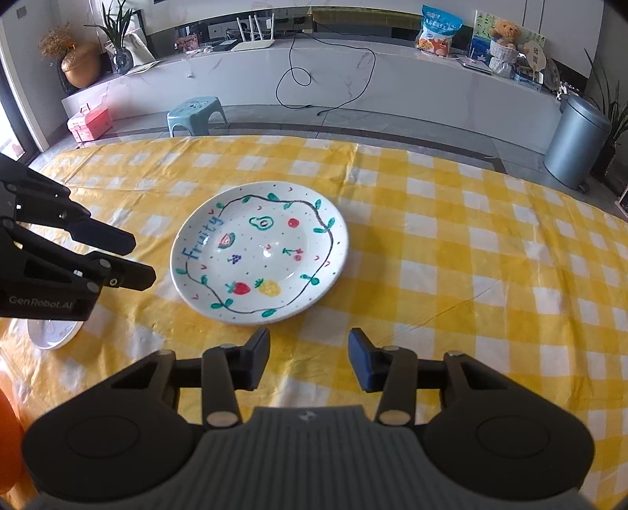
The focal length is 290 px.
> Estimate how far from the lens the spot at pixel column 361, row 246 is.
9.8 inches
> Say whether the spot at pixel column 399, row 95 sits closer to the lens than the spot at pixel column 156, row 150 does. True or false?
False
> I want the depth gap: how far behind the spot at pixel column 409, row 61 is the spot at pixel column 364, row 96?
7.8 inches
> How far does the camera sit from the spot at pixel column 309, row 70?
44.9 inches
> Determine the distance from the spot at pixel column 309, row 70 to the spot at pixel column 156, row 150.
42.4 inches
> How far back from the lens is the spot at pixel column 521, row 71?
35.5 inches
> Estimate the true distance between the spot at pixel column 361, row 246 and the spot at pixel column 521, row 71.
58.7 inches
